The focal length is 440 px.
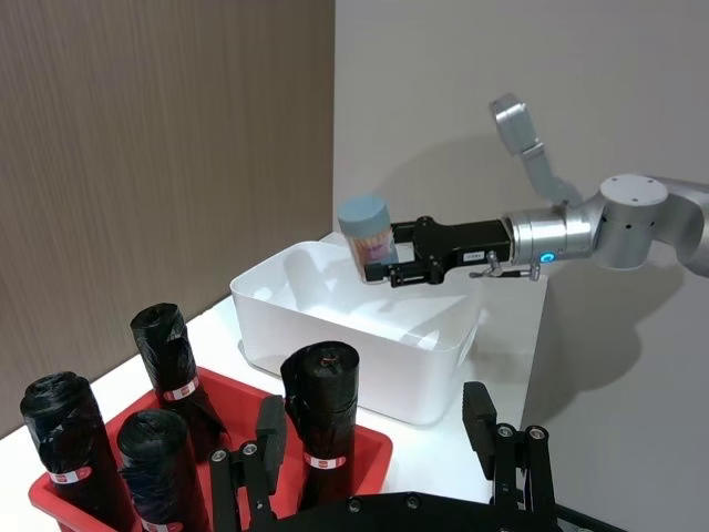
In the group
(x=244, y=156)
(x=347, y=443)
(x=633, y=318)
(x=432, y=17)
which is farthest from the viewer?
(x=633, y=318)

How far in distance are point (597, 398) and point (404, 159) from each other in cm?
65.7

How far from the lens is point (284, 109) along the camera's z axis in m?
0.789

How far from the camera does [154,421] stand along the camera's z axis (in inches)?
10.62

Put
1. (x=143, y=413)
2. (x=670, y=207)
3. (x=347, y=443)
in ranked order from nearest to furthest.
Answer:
(x=143, y=413), (x=347, y=443), (x=670, y=207)

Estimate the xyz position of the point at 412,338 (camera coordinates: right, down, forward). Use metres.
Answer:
(0.084, 0.118, 0.657)

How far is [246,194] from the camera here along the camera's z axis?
0.741 metres

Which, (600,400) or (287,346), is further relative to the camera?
(600,400)

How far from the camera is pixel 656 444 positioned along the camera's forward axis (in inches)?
35.86

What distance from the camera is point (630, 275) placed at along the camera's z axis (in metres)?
0.813

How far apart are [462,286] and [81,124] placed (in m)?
0.510

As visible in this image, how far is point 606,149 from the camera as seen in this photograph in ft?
2.463

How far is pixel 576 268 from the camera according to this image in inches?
33.66

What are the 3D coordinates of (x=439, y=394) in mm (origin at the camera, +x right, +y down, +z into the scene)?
(90, 146, 477)

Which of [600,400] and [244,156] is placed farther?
[600,400]

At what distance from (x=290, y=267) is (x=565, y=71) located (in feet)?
1.863

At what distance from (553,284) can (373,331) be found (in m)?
0.431

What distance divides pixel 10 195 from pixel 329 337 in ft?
1.148

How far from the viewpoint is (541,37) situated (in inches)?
28.86

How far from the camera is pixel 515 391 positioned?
1.851 ft

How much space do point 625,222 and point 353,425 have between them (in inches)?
12.20

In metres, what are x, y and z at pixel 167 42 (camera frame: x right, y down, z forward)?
(-0.238, -0.274, 0.545)
